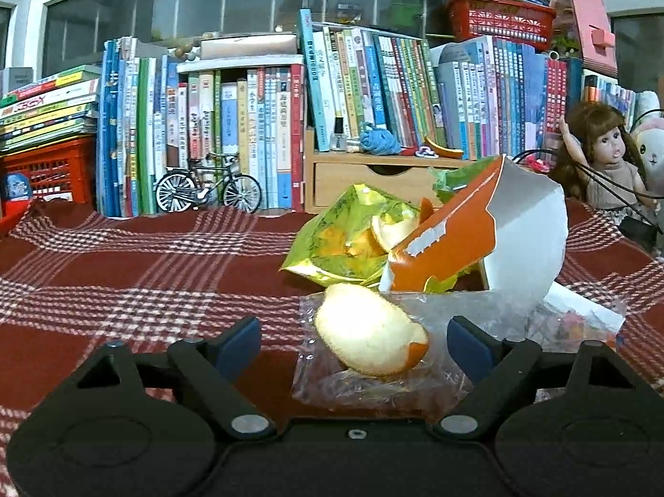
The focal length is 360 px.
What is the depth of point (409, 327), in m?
0.167
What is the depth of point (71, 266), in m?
0.294
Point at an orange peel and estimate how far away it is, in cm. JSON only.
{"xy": [370, 333], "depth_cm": 16.5}
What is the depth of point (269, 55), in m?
0.488
